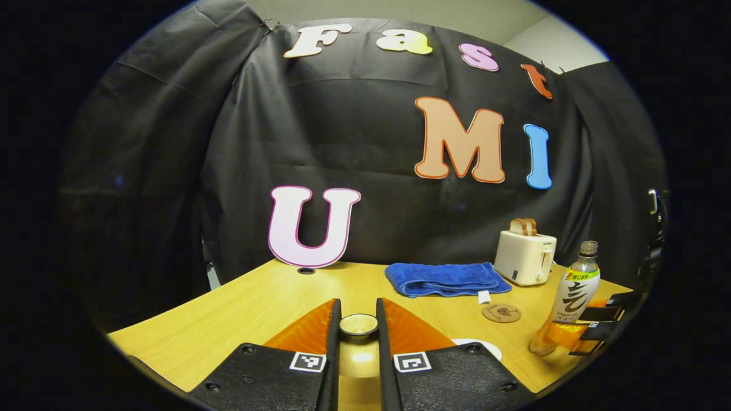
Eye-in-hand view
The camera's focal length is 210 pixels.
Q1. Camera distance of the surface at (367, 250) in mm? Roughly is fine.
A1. 652

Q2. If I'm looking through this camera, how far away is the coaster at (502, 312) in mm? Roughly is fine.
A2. 298

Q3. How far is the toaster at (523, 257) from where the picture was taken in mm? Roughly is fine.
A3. 418

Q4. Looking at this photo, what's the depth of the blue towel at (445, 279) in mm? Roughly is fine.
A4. 463

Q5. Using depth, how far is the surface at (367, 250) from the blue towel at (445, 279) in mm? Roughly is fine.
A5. 275

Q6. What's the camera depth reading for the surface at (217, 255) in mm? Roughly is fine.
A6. 546

